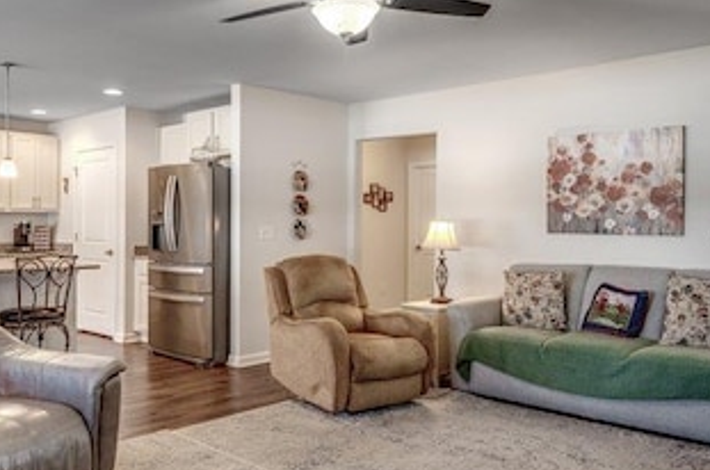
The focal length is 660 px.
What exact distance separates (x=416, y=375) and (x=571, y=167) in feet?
6.98

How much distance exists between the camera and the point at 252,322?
5994 mm

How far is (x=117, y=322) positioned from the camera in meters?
7.09

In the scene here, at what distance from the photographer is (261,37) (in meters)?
4.37

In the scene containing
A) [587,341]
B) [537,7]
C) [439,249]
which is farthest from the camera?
[439,249]

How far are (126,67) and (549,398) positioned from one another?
4.02 meters

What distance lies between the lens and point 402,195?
8.00 meters

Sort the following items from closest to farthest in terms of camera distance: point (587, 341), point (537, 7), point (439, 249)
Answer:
point (537, 7), point (587, 341), point (439, 249)

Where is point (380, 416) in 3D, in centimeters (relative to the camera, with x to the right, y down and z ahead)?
(14, 120, 447)

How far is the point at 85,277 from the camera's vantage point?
768 cm

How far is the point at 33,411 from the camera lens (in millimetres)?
2652

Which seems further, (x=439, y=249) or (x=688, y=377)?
(x=439, y=249)

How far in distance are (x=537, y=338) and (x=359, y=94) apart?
291cm

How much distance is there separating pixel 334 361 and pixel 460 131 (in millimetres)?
2750

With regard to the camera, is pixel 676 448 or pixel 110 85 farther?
pixel 110 85

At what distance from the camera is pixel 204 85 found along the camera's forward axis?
5933 mm

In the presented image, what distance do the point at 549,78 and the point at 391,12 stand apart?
2.16 m

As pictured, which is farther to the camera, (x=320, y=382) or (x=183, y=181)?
(x=183, y=181)

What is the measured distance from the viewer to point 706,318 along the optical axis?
14.9 ft

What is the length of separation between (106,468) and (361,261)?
4497 millimetres

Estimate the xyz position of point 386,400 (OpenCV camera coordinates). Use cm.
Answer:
(19, 111, 455)

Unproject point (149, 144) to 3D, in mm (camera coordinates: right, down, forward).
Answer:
(-2332, -1018, 7246)

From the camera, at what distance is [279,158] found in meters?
6.18
